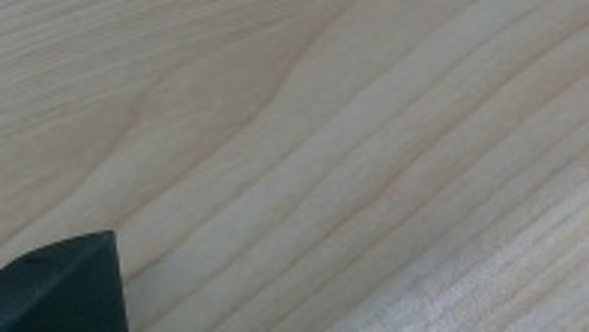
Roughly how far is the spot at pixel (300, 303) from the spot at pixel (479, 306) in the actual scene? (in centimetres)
~3.9 cm
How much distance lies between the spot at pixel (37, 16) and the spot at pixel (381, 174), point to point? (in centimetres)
~11.0 cm
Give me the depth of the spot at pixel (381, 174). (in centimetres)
~15.8 cm
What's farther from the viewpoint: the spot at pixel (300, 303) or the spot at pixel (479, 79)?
The spot at pixel (479, 79)
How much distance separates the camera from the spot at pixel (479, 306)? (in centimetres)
~13.5 cm
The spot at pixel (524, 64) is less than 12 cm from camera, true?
No
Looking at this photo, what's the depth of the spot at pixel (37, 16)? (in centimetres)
~19.8 cm
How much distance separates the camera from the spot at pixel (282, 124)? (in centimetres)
~16.9 cm
